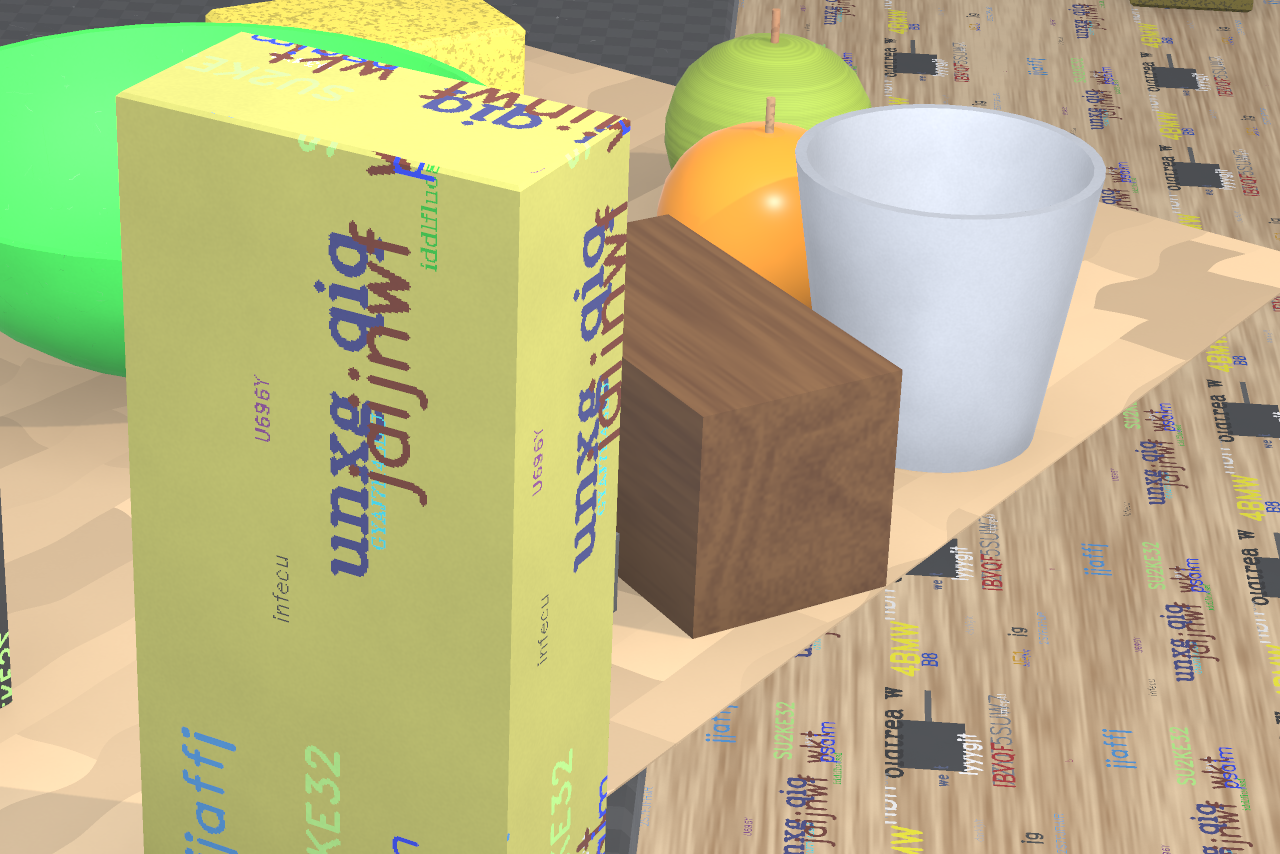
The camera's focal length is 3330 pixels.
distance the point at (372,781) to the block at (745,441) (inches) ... 6.6
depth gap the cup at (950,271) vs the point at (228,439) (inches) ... 8.4
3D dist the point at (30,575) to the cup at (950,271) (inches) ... 9.4
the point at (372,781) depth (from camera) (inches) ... 25.1
